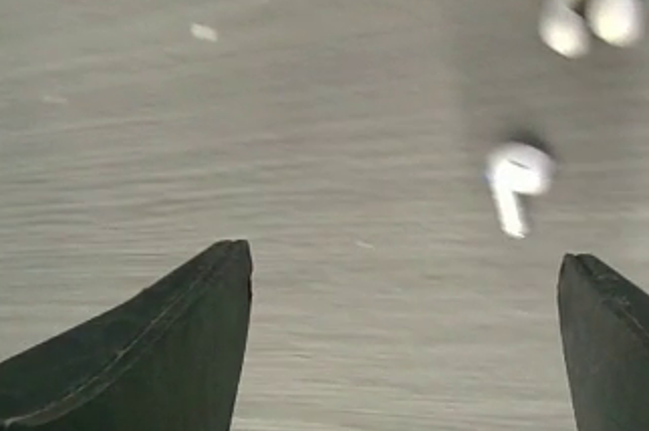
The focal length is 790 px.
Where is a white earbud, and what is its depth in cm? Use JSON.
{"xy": [518, 172], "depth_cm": 24.5}
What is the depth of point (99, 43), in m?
0.302
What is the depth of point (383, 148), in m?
0.271
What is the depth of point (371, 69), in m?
0.265
